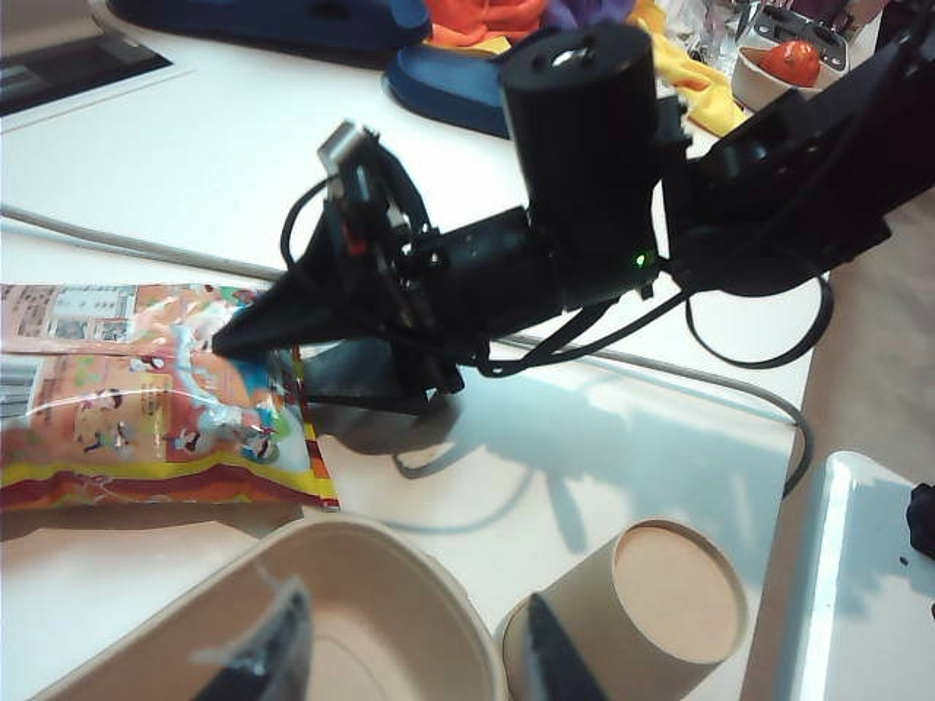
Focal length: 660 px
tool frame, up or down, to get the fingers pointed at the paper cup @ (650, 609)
down
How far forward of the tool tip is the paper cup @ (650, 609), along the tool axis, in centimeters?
approximately 9.4cm
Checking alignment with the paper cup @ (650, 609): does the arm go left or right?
right
